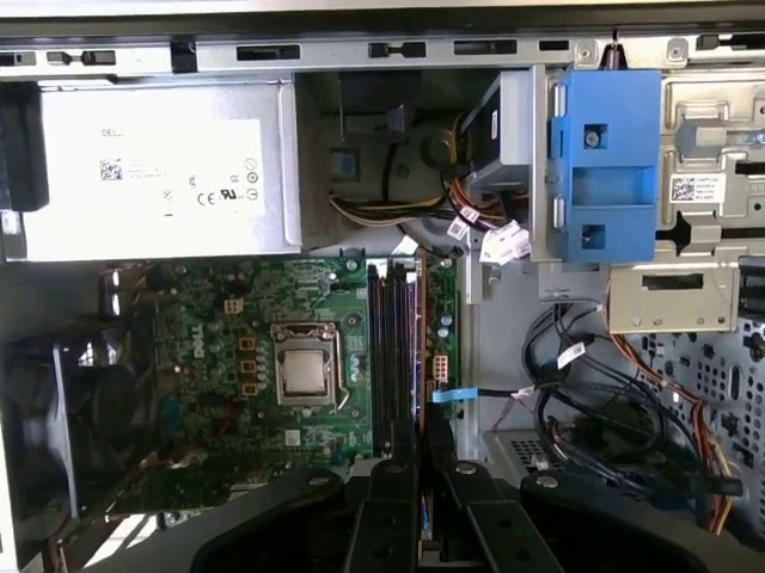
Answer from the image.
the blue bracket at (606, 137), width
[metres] Around 0.044 metres
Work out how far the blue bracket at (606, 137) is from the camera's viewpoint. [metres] Around 0.202 metres
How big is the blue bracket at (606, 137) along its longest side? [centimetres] Around 8.1 centimetres
